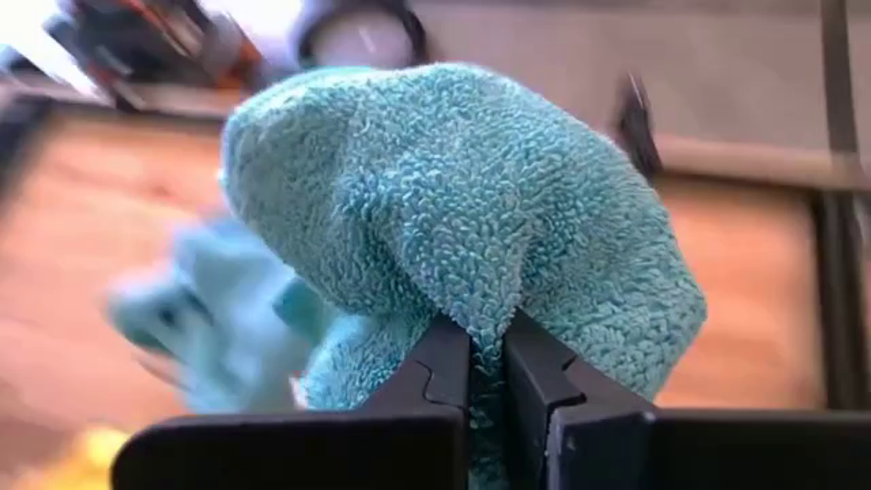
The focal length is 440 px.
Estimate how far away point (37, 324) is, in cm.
42.5
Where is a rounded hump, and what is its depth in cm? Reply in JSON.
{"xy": [451, 177], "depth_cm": 9.9}
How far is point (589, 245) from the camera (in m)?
0.104
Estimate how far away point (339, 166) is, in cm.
10.6
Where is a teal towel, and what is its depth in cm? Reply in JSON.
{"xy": [477, 316], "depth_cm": 8.9}
